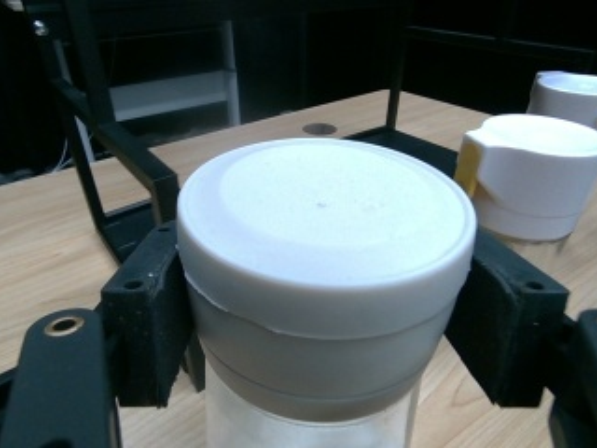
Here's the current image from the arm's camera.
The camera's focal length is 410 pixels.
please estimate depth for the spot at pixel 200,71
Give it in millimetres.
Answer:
~1995mm
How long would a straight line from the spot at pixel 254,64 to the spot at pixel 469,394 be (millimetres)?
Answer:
~2147mm
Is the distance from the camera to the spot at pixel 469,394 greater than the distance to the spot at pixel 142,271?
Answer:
yes
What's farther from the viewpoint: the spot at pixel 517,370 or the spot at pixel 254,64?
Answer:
the spot at pixel 254,64
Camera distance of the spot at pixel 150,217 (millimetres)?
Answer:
~355mm
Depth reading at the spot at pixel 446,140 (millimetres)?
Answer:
~558mm
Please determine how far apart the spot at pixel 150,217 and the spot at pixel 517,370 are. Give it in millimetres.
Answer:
~332mm
